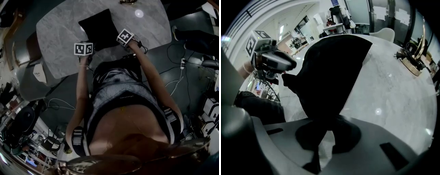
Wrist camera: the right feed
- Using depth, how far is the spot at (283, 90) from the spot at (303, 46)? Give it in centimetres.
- About 117.4 cm apart.
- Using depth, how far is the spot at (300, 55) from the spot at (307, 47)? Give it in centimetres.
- About 12.5 cm apart.
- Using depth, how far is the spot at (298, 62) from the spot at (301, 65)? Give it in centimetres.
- About 10.3 cm apart.
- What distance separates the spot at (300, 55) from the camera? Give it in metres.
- Maybe 0.388 m.
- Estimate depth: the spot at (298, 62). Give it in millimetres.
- About 318 mm.
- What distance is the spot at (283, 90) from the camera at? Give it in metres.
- The camera is 0.233 m from the spot at (283, 90).
